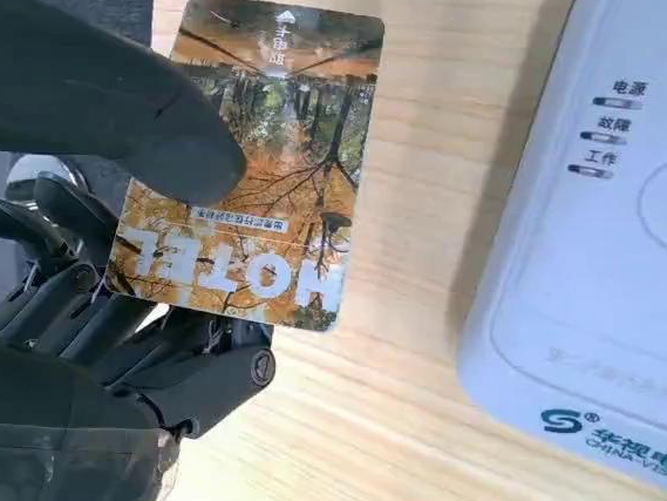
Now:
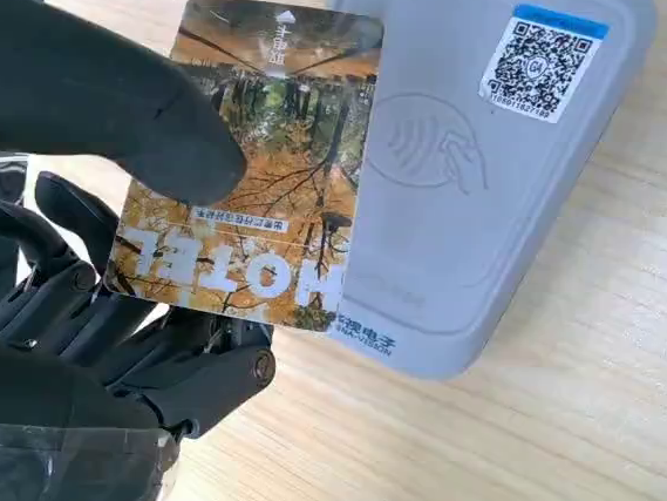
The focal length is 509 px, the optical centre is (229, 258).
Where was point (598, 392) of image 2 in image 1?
out of view
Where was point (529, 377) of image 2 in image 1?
out of view
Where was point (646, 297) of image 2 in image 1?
out of view
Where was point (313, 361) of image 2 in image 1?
[555, 481]
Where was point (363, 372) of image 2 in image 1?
[638, 498]
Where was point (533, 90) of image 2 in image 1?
out of view
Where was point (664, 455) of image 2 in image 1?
out of view
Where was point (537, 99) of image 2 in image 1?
out of view
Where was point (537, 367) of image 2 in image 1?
out of view
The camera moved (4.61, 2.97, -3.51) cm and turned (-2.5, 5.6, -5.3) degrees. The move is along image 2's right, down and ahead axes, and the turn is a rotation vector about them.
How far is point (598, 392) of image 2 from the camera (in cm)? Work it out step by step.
Same point in image 1: out of view, so can't triangulate
Estimated depth ≈ 15.9 cm
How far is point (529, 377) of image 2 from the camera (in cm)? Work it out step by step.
Same point in image 1: out of view, so can't triangulate
Estimated depth ≈ 16.8 cm
